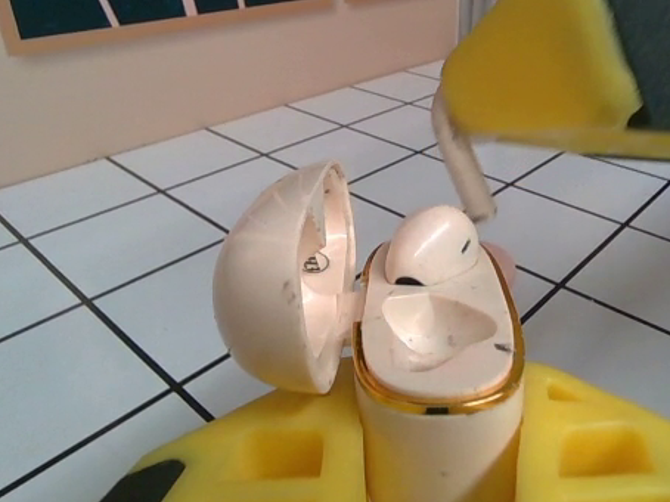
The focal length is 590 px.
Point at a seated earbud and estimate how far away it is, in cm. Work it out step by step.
Location: (433, 248)
Edge pixels: (432, 208), (432, 284)
Apparent span = 284 − 208 = 76 px
Actual span ≈ 1.2 cm
Distance = focal length × actual span / apparent span = 590 × 1.2 / 76 = 9.3 cm
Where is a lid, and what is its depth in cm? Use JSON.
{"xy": [285, 300], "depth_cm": 6.3}
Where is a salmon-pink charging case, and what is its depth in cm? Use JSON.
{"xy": [430, 322], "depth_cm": 8.2}
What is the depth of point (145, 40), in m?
0.52
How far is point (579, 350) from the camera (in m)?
0.31
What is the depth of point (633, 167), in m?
0.53
